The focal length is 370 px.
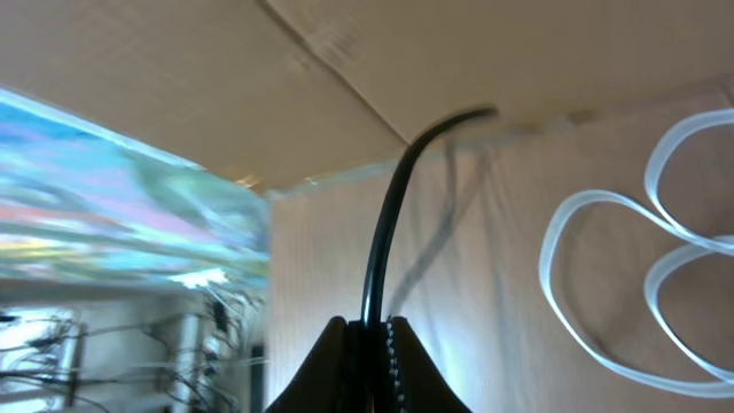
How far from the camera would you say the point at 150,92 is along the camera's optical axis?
27.5 cm

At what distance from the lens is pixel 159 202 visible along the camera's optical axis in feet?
1.697

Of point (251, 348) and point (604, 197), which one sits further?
point (251, 348)

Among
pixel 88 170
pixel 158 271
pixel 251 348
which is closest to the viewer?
pixel 88 170

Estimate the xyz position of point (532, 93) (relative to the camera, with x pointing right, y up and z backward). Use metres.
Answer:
(0.130, 0.091, -0.297)

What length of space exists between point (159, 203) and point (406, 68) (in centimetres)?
42.5

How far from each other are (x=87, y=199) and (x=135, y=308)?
139.3 cm

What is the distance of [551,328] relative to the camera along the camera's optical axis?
29.9 cm

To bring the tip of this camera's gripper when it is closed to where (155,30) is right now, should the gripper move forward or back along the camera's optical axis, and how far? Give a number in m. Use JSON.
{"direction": "forward", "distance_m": 0.124}

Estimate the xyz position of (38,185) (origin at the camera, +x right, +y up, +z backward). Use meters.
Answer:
(-0.393, 0.026, -0.436)

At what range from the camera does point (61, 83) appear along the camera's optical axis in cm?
26.2

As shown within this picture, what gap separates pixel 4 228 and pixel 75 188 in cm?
27.4

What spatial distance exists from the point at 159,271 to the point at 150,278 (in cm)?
15.2

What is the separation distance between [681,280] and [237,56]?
1.148 feet

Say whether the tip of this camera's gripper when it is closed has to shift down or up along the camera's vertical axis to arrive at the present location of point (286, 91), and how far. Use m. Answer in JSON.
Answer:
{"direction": "up", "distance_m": 0.120}

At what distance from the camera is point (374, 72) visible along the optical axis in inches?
10.41

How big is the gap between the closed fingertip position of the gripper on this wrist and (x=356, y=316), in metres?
0.296

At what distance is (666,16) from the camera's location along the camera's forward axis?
227 mm

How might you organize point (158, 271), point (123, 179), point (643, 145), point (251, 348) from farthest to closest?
point (251, 348) > point (158, 271) > point (123, 179) > point (643, 145)

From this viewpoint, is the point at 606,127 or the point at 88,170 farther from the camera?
the point at 88,170

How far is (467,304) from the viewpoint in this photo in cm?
33.3

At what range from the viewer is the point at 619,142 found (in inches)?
12.22

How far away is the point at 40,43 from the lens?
227 mm

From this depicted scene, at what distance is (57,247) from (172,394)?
3.382 feet

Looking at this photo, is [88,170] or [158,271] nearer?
[88,170]

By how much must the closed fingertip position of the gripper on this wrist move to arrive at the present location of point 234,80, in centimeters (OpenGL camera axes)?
(-9.6, 12.4, -17.0)

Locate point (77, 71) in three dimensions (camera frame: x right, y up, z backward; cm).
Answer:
(-20.0, 9.2, -25.2)
